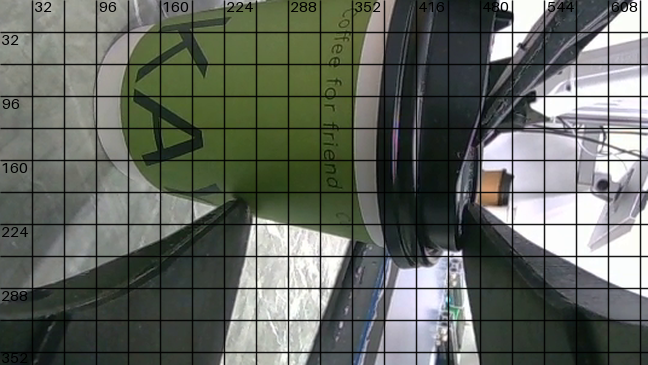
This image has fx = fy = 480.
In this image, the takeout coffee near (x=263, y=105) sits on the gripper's left.
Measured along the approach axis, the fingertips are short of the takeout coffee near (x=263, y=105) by 7 millimeters.
